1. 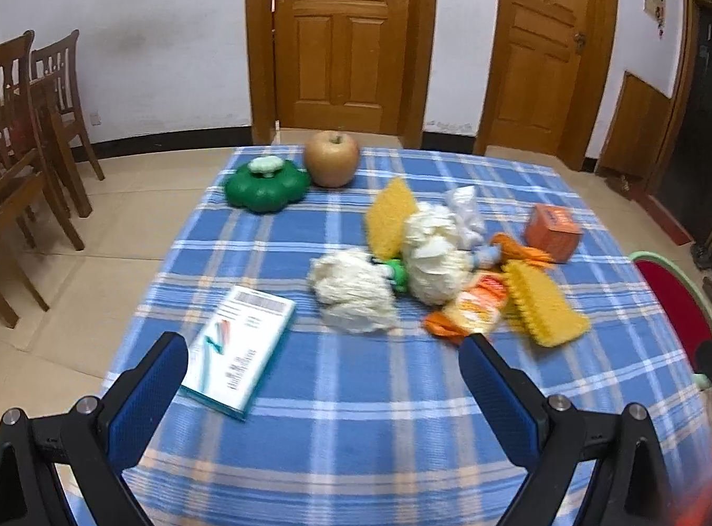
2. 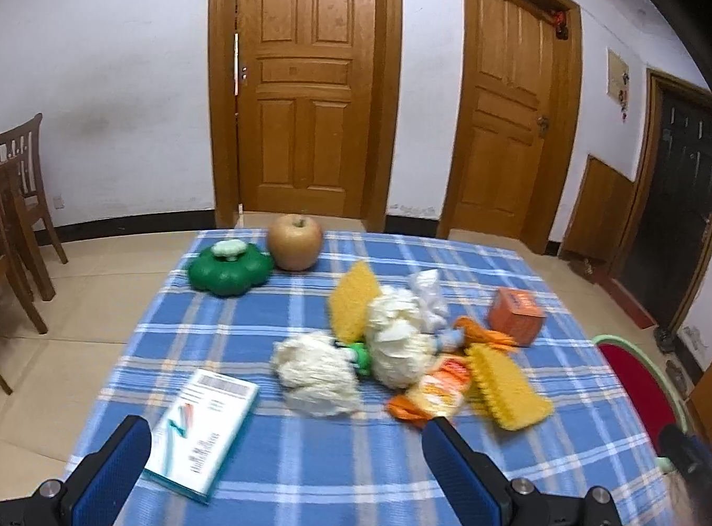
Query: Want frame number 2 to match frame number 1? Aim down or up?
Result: down
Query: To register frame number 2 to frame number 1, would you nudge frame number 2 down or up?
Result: up
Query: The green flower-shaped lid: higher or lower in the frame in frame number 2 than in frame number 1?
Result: lower
